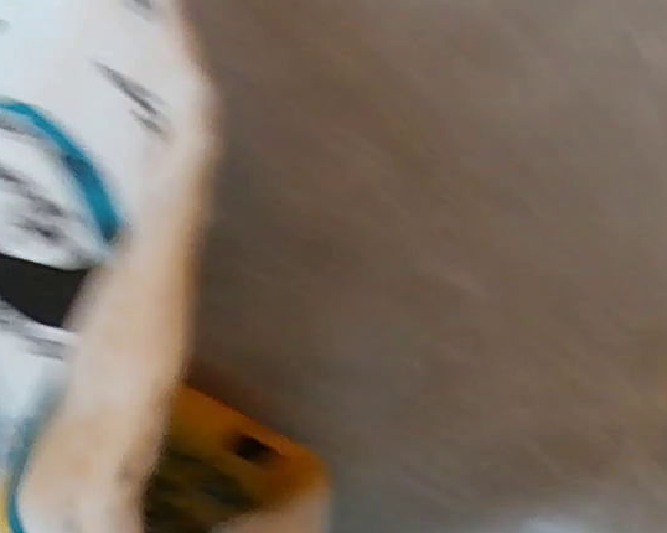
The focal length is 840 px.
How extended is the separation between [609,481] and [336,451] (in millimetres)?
42

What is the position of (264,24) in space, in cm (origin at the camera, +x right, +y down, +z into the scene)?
(-0.9, -3.7, 12.1)

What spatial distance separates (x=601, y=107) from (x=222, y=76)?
5.7 cm

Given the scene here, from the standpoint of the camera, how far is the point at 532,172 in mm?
107

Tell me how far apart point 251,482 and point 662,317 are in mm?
63

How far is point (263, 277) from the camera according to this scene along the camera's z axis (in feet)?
0.418

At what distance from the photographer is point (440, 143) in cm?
11.2

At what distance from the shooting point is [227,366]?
0.132 meters

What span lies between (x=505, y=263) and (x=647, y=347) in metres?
0.022

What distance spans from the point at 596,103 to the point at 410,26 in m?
0.027

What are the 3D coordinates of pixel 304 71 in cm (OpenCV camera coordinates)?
(-0.3, -2.9, 12.0)

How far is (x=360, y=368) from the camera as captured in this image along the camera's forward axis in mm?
122

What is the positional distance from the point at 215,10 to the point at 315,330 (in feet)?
0.170

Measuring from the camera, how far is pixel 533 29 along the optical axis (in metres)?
0.104

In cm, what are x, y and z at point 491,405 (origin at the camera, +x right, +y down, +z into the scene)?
(2.2, 1.9, 11.3)

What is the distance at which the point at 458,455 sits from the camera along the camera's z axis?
0.382ft

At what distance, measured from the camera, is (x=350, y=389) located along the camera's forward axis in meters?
0.123

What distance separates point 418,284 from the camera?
0.116 meters
